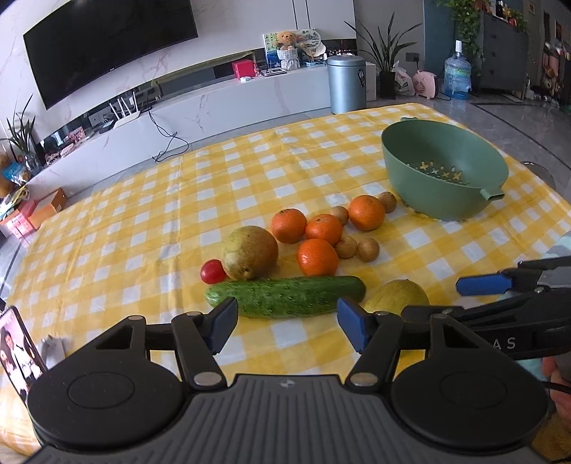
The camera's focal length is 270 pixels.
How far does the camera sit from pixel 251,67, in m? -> Roughly 1.518 m.
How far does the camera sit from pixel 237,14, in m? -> Roughly 1.294 m.
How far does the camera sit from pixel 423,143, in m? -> Roughly 0.385 m.
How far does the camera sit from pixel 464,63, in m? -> Roughly 1.556 m.
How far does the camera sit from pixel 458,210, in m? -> Roughly 0.274 m.
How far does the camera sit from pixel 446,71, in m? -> Roughly 1.723 m.
